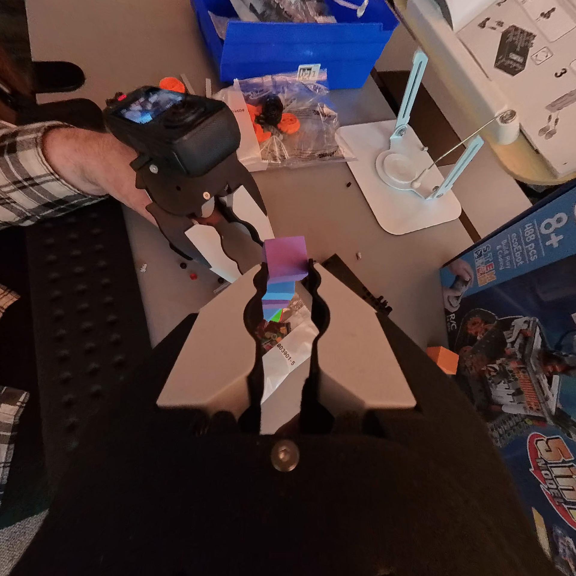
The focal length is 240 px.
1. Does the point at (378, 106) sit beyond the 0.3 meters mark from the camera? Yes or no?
Yes
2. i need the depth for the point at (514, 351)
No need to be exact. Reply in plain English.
In this image, the depth of the point at (514, 351) is roughly 24 centimeters.
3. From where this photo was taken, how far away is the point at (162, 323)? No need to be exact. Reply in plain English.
The point at (162, 323) appears at a camera distance of 28 centimeters.
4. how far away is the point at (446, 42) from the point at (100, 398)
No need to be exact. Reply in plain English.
As the crow flies, the point at (100, 398) to the point at (446, 42) is 49 centimeters.
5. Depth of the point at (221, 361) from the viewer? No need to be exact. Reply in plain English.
The z-distance from the camera to the point at (221, 361) is 7 centimeters.
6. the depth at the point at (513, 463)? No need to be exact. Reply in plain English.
The distance between the lens and the point at (513, 463) is 23 centimeters.
